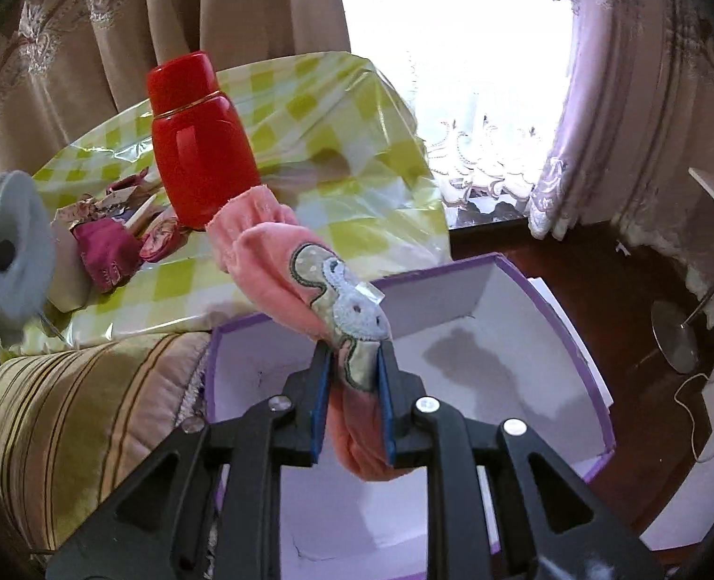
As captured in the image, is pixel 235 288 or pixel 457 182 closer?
pixel 235 288

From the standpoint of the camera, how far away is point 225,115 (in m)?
0.271

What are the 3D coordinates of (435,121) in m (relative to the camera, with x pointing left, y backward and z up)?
(-0.260, -0.812, 0.551)

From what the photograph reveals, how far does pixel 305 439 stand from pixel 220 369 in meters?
0.192

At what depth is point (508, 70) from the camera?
2.211 feet

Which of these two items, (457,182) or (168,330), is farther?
(457,182)

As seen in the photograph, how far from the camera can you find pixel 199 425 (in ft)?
0.216

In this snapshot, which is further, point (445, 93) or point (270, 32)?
point (445, 93)

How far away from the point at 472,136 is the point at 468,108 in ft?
0.374

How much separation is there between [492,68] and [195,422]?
1095mm

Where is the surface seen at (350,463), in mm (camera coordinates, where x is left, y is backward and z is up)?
(3, -111, -76)

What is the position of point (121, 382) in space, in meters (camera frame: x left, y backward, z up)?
(0.183, -0.162, -0.076)

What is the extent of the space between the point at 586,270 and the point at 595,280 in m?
0.065

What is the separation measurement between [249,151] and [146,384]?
0.992 ft

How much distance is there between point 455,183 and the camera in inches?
40.31

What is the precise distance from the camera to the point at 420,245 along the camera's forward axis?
0.984 ft

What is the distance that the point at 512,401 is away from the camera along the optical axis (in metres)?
0.284

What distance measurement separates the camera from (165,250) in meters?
0.314

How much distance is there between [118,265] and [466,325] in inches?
18.27

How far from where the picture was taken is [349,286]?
0.125 m

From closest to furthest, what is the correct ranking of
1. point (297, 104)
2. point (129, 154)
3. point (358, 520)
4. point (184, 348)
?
point (358, 520) → point (184, 348) → point (297, 104) → point (129, 154)

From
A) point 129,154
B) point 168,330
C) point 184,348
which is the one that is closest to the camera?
point 184,348

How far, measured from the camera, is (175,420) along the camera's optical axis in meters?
0.165
